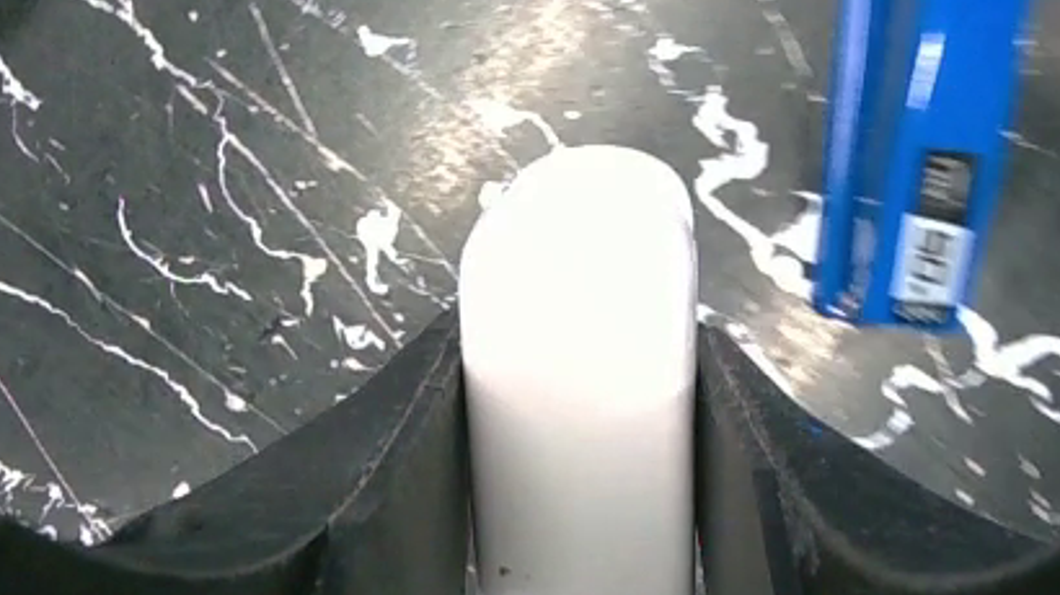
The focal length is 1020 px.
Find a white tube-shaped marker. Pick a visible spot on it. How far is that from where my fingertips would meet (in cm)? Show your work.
Where the fingertips would meet: at (583, 341), depth ≈ 14.9 cm
White tube-shaped marker: at (580, 443), depth ≈ 11.8 cm
Forward = object depth − fingertip depth = 11.8 − 14.9 = -3.1 cm
Right of the fingertips ≈ 0.0 cm
Down from the fingertips ≈ 0.8 cm
Straight-line distance = √(forward² + right² + down²) = √((-3.1)² + 0.0² + 0.8²) = 3.2 cm
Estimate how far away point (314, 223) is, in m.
0.252
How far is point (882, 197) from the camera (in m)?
0.217
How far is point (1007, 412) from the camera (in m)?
0.260
